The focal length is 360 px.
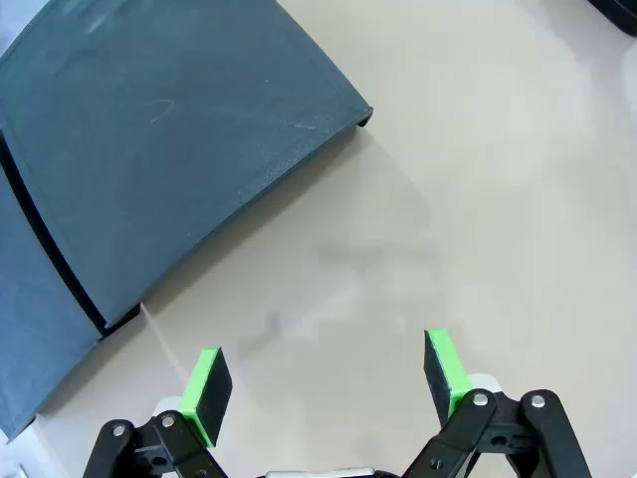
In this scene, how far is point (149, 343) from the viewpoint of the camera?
0.264 meters

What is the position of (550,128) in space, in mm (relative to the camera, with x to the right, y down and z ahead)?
(178, -90, 229)

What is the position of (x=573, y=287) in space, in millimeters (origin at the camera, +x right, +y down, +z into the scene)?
(184, 31, 217)

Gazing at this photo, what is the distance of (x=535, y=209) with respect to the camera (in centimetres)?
22.7

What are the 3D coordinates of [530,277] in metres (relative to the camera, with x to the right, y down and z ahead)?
(0.148, 0.023, 0.223)

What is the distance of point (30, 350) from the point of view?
20.9 centimetres

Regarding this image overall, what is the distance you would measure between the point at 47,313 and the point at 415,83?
1.059 ft

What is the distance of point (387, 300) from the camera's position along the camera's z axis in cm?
23.9

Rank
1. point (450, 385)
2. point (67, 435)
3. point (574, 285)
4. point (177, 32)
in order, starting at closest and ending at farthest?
1. point (450, 385)
2. point (177, 32)
3. point (574, 285)
4. point (67, 435)

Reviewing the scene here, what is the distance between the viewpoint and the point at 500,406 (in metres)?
0.091

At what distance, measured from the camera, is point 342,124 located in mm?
191

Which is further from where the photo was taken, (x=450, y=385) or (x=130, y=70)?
(x=130, y=70)

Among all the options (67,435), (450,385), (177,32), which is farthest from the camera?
(67,435)

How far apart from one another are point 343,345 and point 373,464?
95 mm

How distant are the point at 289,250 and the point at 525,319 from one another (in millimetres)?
175

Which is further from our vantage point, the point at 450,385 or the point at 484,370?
the point at 484,370

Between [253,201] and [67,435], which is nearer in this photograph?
[253,201]

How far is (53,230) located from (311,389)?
8.34 inches

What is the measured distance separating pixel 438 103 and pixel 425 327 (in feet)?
0.533

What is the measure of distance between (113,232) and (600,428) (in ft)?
1.264

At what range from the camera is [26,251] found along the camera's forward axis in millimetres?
199

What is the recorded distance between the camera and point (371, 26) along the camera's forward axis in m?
0.261

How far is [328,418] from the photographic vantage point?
9.32 inches
